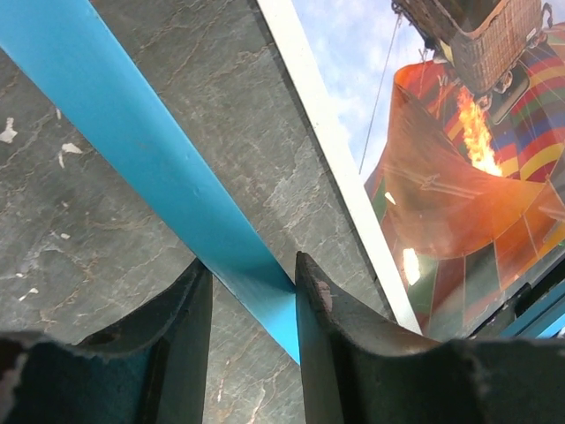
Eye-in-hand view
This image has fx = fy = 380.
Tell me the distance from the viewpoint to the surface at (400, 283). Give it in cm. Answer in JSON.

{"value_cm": 29.2}

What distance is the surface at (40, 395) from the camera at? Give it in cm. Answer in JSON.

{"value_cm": 3.2}

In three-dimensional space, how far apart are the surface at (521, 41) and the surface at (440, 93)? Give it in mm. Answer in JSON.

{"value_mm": 75}

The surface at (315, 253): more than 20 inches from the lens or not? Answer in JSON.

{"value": false}

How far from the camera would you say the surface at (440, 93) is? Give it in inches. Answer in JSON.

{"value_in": 9.9}

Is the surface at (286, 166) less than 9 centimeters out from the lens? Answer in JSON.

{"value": false}

